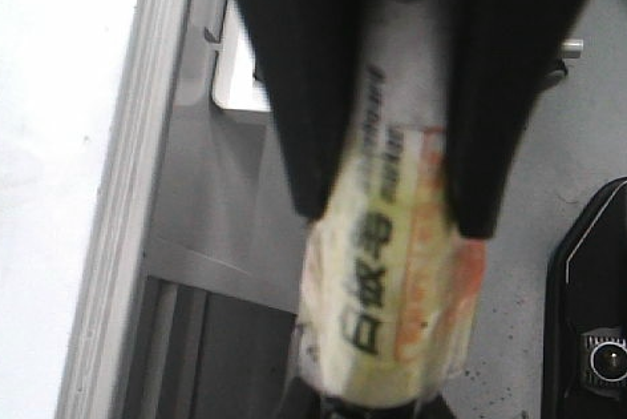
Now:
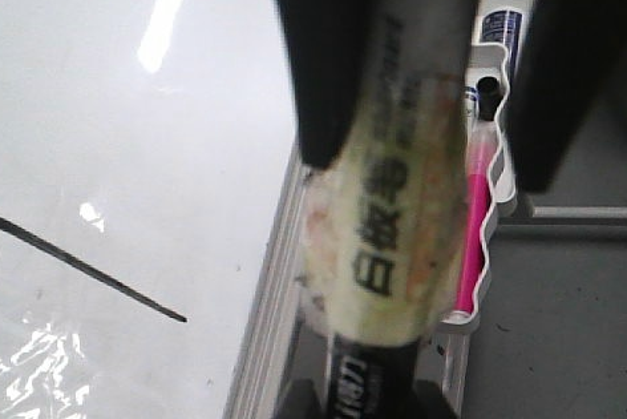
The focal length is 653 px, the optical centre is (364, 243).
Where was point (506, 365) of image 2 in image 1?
hidden
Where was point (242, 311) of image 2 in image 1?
[117, 77]
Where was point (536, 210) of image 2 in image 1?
hidden
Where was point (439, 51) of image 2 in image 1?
moved
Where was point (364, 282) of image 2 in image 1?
moved
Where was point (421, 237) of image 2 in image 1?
moved
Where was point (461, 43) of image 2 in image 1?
moved
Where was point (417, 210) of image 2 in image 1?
moved
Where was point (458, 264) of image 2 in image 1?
moved
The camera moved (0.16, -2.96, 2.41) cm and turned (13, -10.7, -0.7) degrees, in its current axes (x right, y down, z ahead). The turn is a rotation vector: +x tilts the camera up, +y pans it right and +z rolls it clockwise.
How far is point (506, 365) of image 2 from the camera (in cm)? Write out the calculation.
Same point in image 1: hidden, so can't triangulate
Depth by eye: about 104.9 cm
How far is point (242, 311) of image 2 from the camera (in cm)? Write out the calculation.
Same point in image 1: (117, 77)
Lens distortion: small
Without the rotation = (117, 77) rotated by (-13, 10.7, 0.7) degrees = (255, 231)
Disparity in y = 231 - 311 = -80 px
Pixels from centre = 231 - 243 = -12 px
Depth = (focal length * move down - pixels from centre * move ahead) / disparity = (653 * (-2.96) - (-12) * 2.41) / (-80) = (-1932.88 - (-28.92)) / (-80) = -1903.96 / (-80) = 23.8 cm
